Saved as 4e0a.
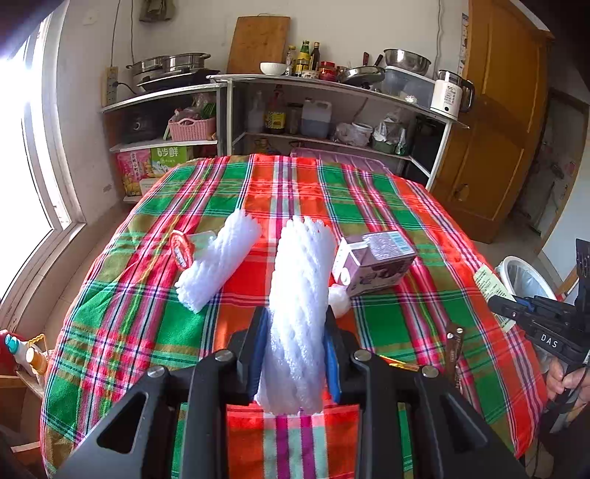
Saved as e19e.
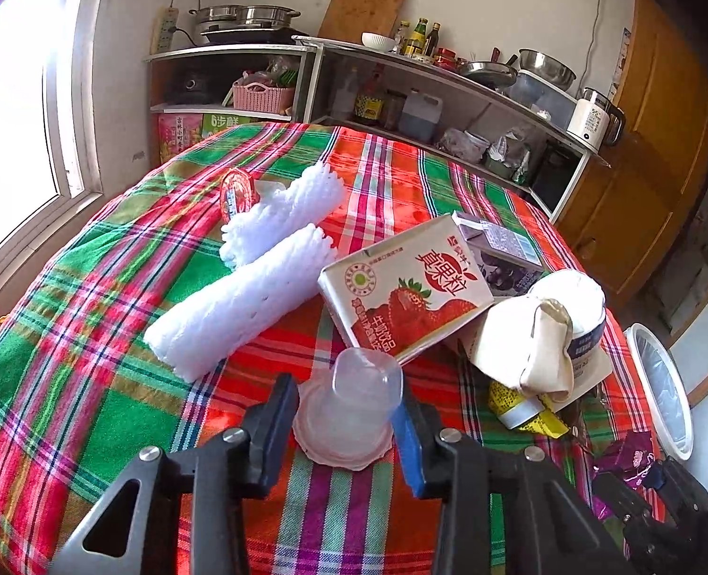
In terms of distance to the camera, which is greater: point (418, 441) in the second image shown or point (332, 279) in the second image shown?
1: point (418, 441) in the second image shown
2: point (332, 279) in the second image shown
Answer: 2
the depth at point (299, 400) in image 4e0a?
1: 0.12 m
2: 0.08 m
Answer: 2
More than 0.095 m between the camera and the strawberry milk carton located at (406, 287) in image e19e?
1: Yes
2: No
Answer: 1
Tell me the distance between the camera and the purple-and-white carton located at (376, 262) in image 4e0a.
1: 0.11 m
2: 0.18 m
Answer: 2
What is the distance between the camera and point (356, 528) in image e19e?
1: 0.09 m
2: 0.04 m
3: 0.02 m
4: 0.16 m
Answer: 1
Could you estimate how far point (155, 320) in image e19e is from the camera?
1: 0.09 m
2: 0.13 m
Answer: 2
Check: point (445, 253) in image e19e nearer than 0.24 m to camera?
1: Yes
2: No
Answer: 1
